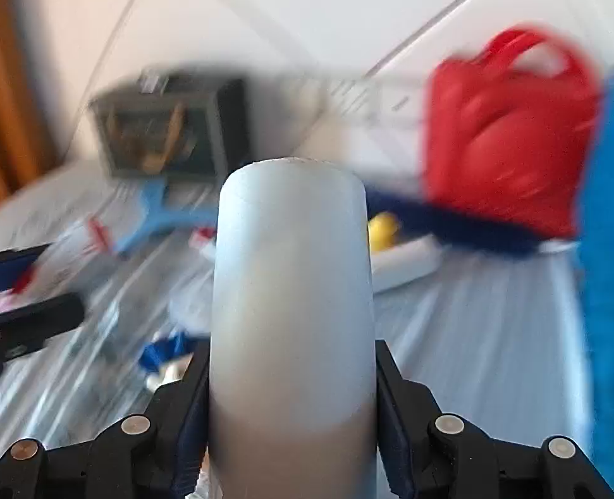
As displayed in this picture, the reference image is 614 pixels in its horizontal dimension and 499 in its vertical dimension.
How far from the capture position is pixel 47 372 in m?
0.36

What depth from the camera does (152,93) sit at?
56.0cm

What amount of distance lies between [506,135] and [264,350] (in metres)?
0.46

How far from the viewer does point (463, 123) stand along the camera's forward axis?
0.44m

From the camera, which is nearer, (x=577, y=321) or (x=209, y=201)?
(x=577, y=321)

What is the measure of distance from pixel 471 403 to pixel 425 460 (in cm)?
32.1

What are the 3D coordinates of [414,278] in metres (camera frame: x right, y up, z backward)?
(0.128, -0.035, -0.452)

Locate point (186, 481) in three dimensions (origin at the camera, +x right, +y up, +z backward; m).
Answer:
(-0.025, -0.050, -0.070)

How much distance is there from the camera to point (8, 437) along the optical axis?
0.29 m

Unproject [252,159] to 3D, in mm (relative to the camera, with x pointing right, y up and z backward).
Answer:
(-101, 169, -713)

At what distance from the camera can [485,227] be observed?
0.50m

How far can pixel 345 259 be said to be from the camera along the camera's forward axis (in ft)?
0.30

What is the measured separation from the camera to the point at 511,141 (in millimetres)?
423

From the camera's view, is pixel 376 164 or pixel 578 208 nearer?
pixel 578 208

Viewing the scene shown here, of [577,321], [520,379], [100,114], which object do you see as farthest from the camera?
[100,114]

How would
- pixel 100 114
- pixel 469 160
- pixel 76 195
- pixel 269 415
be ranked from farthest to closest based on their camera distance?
pixel 76 195 → pixel 100 114 → pixel 469 160 → pixel 269 415

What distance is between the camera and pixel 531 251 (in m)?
0.48

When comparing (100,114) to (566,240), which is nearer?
(566,240)

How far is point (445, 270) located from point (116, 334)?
41.2 cm

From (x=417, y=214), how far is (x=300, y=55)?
1.035 feet

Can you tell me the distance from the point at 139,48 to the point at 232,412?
74.0 centimetres

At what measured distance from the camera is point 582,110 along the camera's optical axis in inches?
14.85

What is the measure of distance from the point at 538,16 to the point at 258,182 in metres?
0.59
